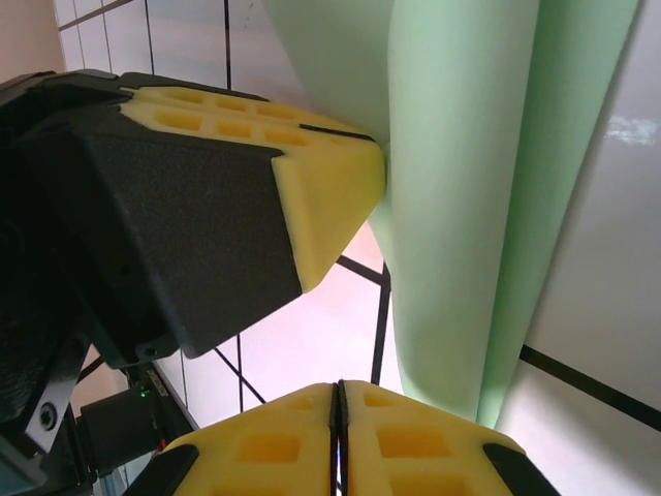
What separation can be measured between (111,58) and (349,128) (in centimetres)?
28.2

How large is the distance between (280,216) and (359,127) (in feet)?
0.16

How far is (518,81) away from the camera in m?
0.08

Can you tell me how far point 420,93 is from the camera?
0.276 feet

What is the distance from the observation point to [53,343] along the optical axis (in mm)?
85

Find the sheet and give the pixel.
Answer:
[465,155]

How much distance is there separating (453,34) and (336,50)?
5.3 centimetres

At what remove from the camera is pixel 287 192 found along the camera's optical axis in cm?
8.4

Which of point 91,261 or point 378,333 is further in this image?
point 378,333

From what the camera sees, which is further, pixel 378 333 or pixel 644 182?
pixel 378 333

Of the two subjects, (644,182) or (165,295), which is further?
(165,295)

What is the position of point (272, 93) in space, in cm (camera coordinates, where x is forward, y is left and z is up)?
(15.1, 2.1, 5.9)

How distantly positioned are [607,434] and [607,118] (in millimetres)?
62

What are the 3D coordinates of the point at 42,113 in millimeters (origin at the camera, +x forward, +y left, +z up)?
(91, 65, 31)

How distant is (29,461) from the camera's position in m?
0.08

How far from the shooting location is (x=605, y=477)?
0.08m

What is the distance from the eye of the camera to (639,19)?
6.6 centimetres

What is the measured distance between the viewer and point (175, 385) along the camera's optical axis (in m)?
0.35
